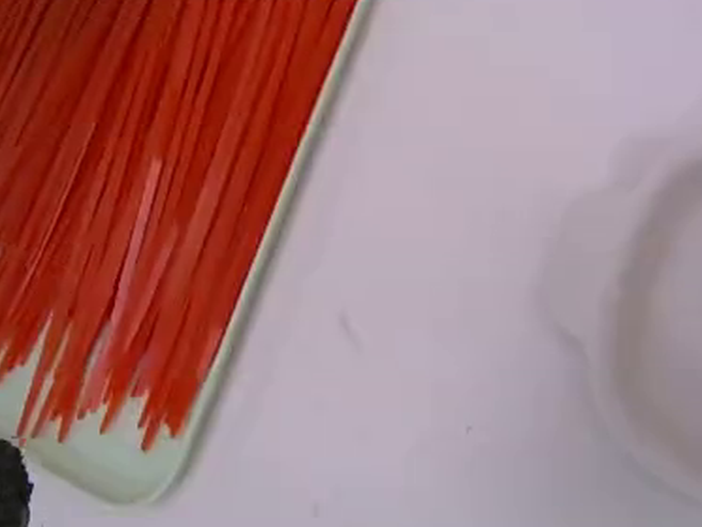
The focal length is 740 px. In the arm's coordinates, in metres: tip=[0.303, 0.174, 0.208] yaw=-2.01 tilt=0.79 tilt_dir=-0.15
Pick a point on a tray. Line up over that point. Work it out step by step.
Tray: at (128, 480)
Where the gripper would land: (539, 445)
Error right in the image ~ -0.199 m
Error up in the image ~ -0.017 m
Image right, in the arm's axes = (cos(yaw), sin(yaw)) = (cos(-2.01), sin(-2.01)) = (-0.425, -0.905)
Image up, in the arm's axes = (-sin(yaw), cos(yaw)) = (0.905, -0.425)
Move = error right * image right + error up * image up = -0.199 * (-0.425, -0.905) + (-0.017) * (0.905, -0.425) = (0.069, 0.187) m
New position = tip + move = (0.303, 0.174) + (0.069, 0.187) = (0.372, 0.361) m
Length of the move = sqrt(0.069**2 + 0.187**2) = 0.199 m
Lined up before the move (within 0.02 m)? 0.199 >= 0.02, so no
